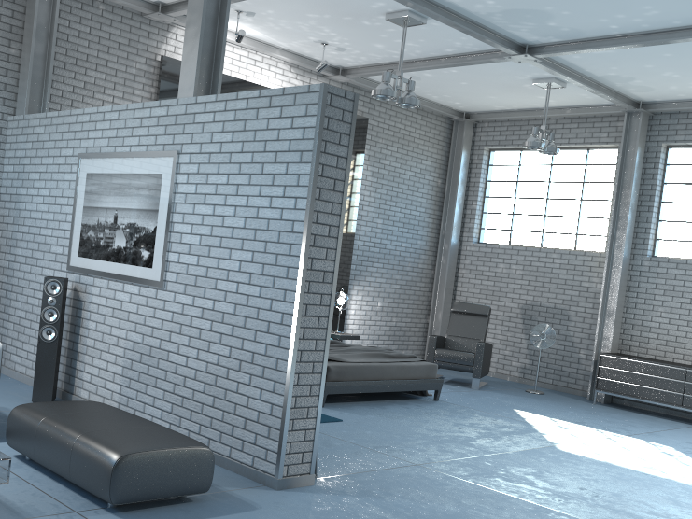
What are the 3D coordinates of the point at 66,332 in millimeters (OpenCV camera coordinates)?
(-2401, 629, 7015)

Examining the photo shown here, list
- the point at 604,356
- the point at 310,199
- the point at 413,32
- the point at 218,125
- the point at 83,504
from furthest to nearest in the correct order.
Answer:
the point at 604,356, the point at 413,32, the point at 218,125, the point at 310,199, the point at 83,504

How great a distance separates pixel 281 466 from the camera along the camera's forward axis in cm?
503

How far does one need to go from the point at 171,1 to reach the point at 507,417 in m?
5.73

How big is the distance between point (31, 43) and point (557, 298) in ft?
25.3

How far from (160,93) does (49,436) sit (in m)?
5.42

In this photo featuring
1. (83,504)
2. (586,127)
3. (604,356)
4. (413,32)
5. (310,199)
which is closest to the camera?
(83,504)

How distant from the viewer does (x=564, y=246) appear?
12.2m

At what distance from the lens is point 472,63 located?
9.66 m

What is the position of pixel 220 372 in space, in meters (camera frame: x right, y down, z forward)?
(-0.84, 0.76, 5.51)

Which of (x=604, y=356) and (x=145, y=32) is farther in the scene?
(x=604, y=356)

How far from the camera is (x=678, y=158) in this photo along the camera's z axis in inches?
440

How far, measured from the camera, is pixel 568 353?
464 inches

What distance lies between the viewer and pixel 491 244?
1301cm

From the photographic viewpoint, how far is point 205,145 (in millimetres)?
5832

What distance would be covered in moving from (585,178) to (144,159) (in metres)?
7.59

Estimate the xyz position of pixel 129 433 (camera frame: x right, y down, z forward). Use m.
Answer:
(-1.21, 0.97, 4.55)

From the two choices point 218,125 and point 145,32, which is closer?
point 218,125

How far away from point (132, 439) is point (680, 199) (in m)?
8.86

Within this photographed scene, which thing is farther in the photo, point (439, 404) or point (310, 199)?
point (439, 404)

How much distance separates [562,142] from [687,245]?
233 cm

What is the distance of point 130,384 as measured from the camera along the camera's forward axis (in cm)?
626

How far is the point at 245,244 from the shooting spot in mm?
5443
